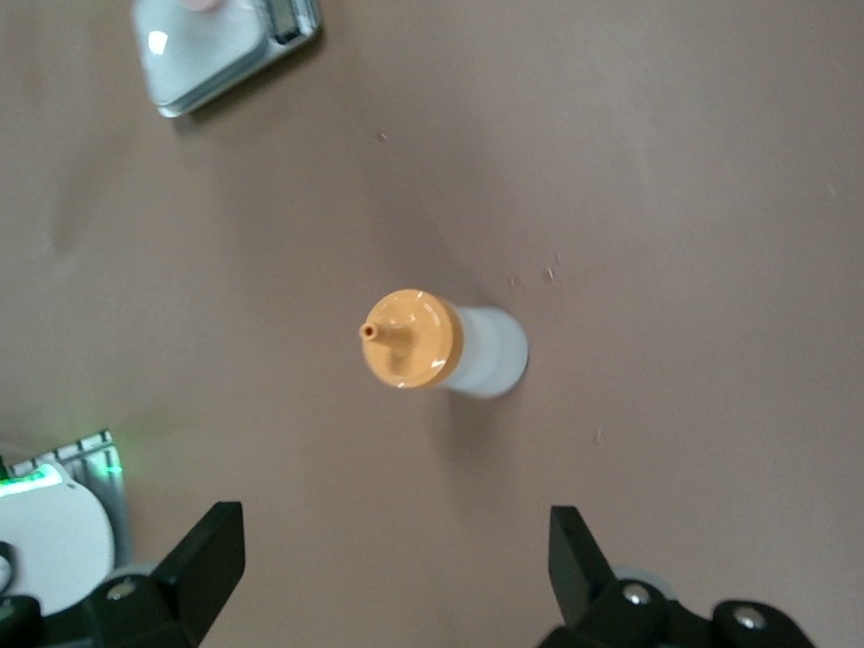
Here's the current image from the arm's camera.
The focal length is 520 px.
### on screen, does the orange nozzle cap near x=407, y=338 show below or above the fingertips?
In the image, the orange nozzle cap near x=407, y=338 is above the fingertips.

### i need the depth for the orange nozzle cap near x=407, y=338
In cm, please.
Its depth is about 27.7 cm.

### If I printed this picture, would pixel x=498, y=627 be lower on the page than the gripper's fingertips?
Yes.

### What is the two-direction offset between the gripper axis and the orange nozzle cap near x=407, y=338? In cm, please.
The gripper should go 0.3 cm to the left and 4.0 cm up.

